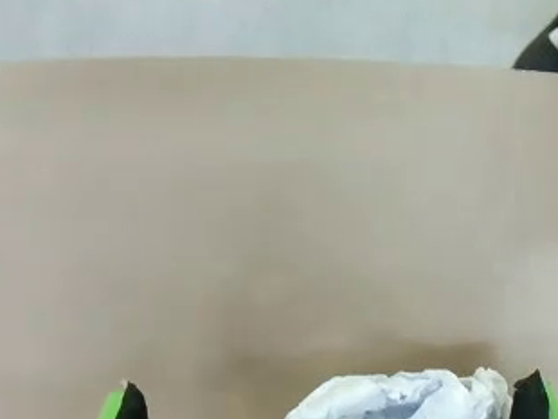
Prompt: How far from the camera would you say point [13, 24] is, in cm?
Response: 108.0

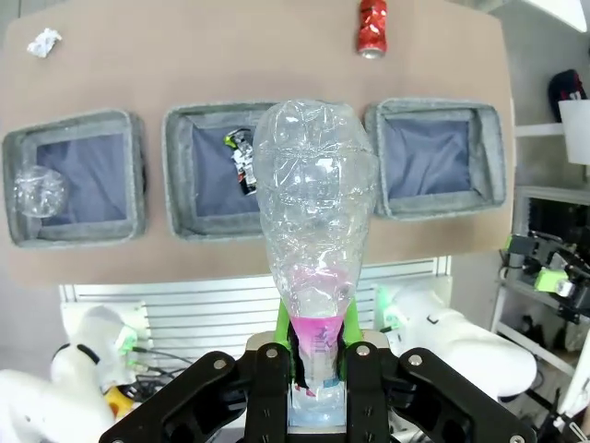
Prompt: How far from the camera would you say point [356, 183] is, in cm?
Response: 11.0

